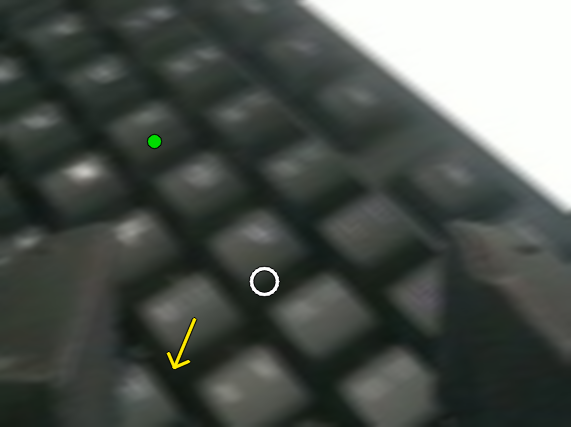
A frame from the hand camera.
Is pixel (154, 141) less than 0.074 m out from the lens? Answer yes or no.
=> no
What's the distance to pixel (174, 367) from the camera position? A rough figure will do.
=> Pixel (174, 367) sits about 0.15 m away.
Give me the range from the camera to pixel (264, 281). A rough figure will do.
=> The camera is 0.16 m from pixel (264, 281).
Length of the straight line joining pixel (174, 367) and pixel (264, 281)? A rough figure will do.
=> Looks like 0.02 m.
